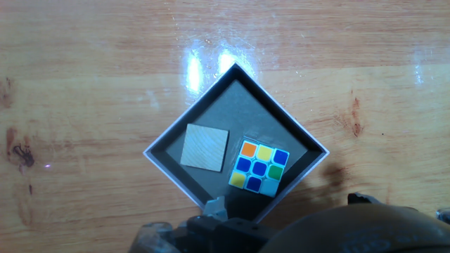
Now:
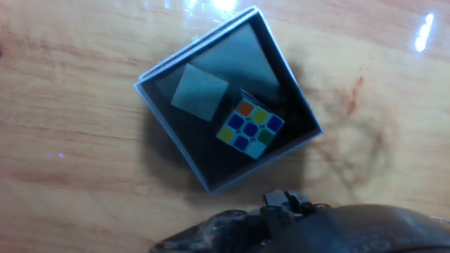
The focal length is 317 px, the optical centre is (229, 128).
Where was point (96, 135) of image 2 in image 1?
[123, 216]
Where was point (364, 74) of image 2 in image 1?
[358, 96]
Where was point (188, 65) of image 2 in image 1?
[188, 125]
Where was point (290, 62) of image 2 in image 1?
[284, 101]
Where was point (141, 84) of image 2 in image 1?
[150, 151]
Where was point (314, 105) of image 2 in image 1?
[319, 134]
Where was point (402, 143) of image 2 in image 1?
[424, 152]
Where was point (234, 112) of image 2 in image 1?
[239, 156]
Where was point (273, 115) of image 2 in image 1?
[276, 149]
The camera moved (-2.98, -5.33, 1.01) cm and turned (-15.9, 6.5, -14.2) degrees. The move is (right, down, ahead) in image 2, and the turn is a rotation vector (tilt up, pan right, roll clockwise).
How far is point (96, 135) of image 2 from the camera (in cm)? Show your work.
Match in image 1: (123, 216)
Lens distortion: small
Without the rotation = (123, 216) rotated by (15.9, -6.5, 14.2) degrees = (77, 95)
Disparity in y = 95 - 135 = -40 px
Pixels from centre = 95 - 128 = -33 px
Depth = (focal length * move down - pixels from centre * move ahead) / disparity = (317 * (-5.33) - (-33) * 1.01) / (-40) = (-1689.61 - (-33.33)) / (-40) = -1656.28 / (-40) = 41.4 cm
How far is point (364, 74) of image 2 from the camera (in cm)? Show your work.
Match in image 1: (358, 96)
Lens distortion: small
Without the rotation = (358, 96) rotated by (15.9, -6.5, 14.2) degrees = (338, 36)
Disparity in y = 36 - 74 = -38 px
Pixels from centre = 36 - 128 = -92 px
Depth = (focal length * move down - pixels from centre * move ahead) / disparity = (317 * (-5.33) - (-92) * 1.01) / (-38) = (-1689.61 - (-92.92)) / (-38) = -1596.69 / (-38) = 42.0 cm
